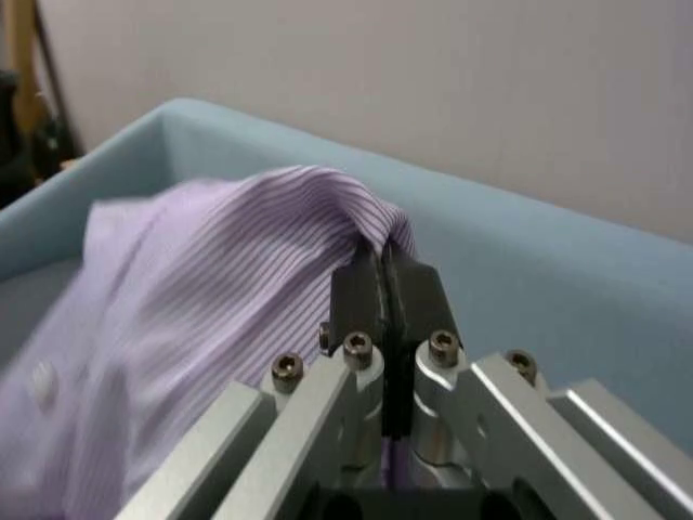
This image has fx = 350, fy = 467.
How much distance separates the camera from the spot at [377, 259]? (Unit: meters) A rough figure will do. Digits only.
0.14

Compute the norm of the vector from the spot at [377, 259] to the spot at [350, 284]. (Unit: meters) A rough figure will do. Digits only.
0.02

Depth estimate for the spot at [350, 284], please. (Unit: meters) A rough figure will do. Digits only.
0.12

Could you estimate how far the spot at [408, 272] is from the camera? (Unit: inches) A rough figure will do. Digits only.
5

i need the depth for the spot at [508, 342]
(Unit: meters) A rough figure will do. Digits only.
0.49

